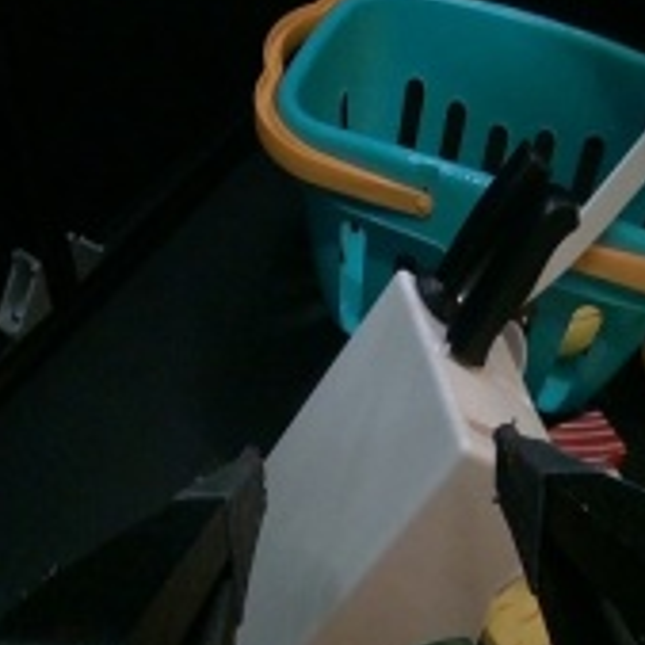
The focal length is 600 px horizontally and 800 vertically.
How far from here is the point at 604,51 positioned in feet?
1.246

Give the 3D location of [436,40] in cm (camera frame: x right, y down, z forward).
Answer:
(7.8, -14.4, 41.3)

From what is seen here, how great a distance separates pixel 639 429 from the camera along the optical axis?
0.359 m

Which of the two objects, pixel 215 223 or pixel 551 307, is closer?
pixel 551 307

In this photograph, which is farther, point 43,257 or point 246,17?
point 246,17

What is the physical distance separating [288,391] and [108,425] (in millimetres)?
101

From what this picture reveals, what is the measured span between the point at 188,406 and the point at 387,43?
0.752ft

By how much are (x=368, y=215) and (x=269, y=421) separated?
10.8cm

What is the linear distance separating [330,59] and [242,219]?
4.58 inches

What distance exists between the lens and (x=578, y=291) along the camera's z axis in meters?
0.276

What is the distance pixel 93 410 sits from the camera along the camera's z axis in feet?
1.116

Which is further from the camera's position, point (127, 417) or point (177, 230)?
point (177, 230)

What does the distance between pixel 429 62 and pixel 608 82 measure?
11.8cm

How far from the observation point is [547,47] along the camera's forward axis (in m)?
0.391

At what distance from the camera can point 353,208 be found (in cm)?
30.0

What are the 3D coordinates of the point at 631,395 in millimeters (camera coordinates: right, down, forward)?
(200, 35, 376)

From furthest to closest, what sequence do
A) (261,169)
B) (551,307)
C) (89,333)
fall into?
(261,169) > (89,333) > (551,307)

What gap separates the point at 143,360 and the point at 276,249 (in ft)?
0.383

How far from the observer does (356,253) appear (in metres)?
0.335

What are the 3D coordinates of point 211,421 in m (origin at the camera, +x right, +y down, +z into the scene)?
(-0.063, 0.042, 0.341)

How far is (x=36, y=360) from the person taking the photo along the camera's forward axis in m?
0.356

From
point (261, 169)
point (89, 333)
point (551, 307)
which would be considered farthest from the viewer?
point (261, 169)

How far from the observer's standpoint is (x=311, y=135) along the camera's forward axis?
298 millimetres
